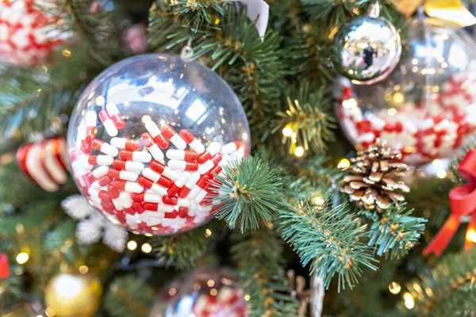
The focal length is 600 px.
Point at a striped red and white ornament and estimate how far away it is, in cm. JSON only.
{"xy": [44, 162], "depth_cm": 48.6}
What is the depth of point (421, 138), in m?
0.422
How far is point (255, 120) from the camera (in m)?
0.432
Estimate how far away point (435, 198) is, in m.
0.456
